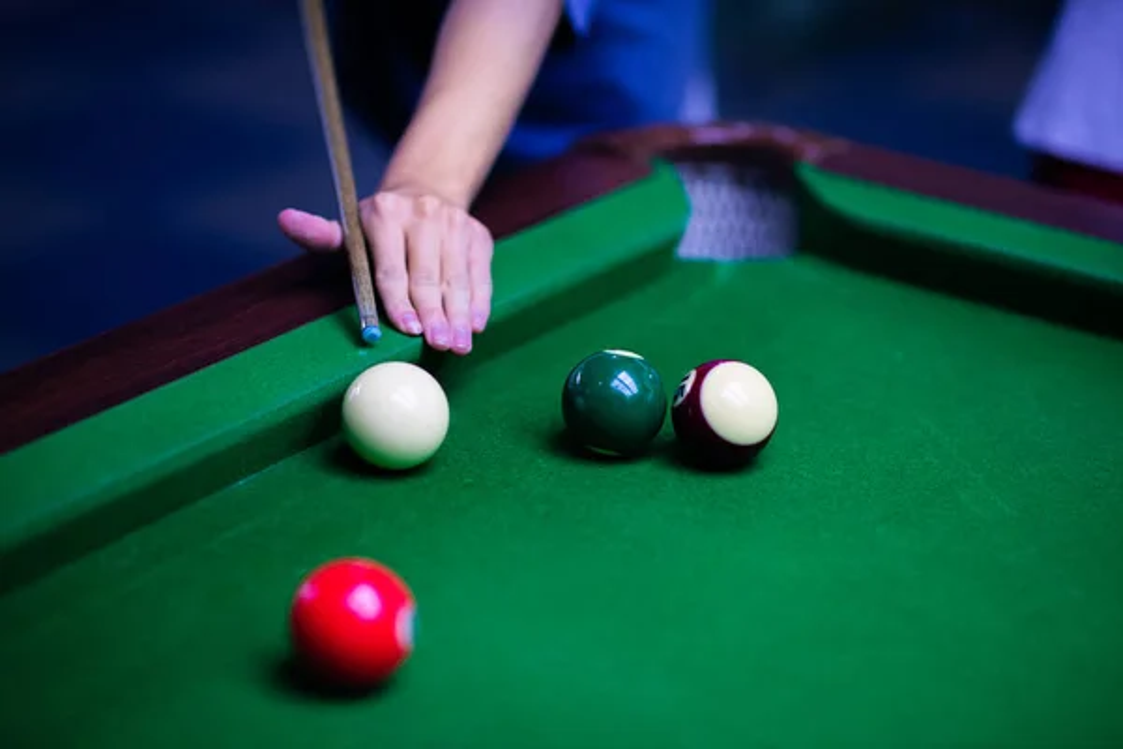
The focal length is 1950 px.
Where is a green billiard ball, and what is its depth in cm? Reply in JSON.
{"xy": [614, 403], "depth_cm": 103.2}
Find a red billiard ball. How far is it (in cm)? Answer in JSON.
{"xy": [352, 622], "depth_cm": 86.4}
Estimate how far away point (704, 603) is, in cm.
93.3
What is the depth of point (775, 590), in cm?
94.4
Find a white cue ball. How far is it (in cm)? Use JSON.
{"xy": [395, 416], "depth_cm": 100.7}
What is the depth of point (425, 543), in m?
0.98
